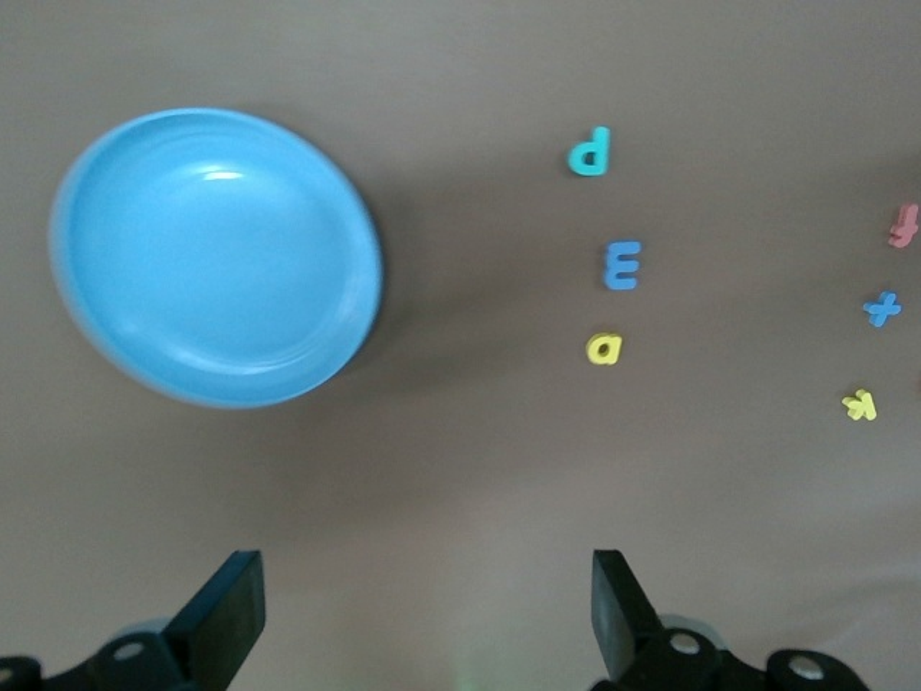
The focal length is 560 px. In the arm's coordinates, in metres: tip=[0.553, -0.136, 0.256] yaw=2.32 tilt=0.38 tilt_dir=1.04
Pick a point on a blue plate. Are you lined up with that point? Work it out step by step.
Blue plate: pixel (216, 251)
Where the gripper would land: (405, 279)
Gap right in the picture ≈ -0.125 m
Gap up in the picture ≈ 0.030 m
Picture right, in the arm's axes = (cos(yaw), sin(yaw)) = (cos(2.32), sin(2.32)) = (-0.681, 0.732)
Picture up, in the arm's axes = (-sin(yaw), cos(yaw)) = (-0.732, -0.681)
Move = gap right × picture right + gap up × picture up = -0.125 × (-0.681, 0.732) + 0.030 × (-0.732, -0.681) = (0.063, -0.112) m
Goal = tip + move = (0.553, -0.136) + (0.063, -0.112) = (0.616, -0.248) m
Length of the move = √(0.063² + (-0.112)²) = 0.129 m
Lined up (within 0.02 m)? 0.129 ≥ 0.02, so no
